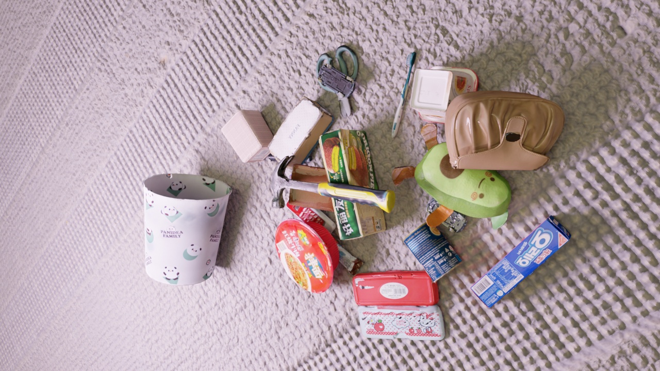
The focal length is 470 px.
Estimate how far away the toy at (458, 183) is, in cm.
94.8
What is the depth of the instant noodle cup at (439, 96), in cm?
94.1
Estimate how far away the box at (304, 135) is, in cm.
115.3
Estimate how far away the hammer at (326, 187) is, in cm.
101.1
